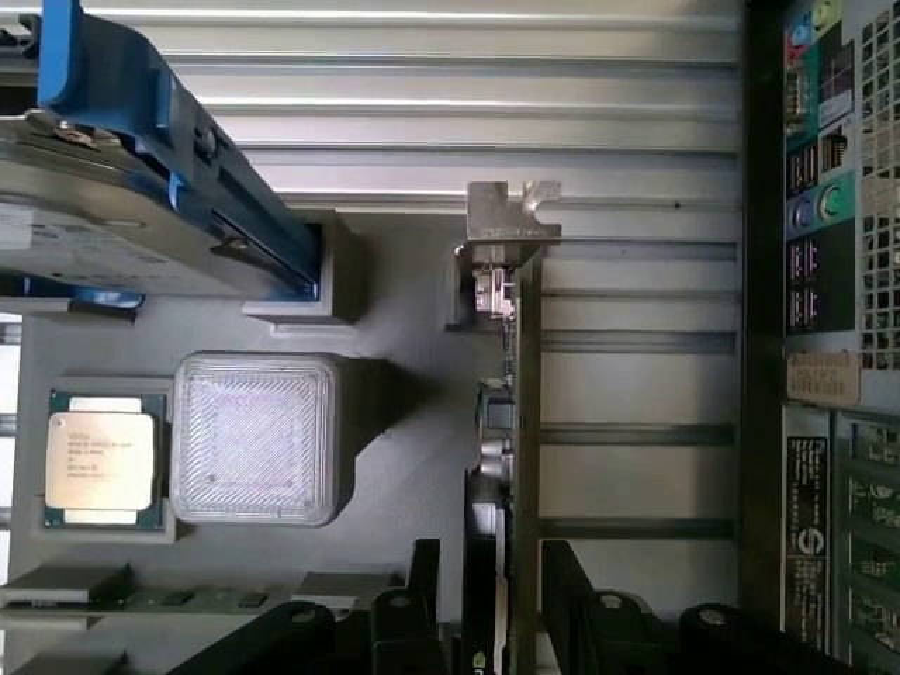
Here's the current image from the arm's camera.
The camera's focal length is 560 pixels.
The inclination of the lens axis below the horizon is 86°.
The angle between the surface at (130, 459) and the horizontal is 1°.
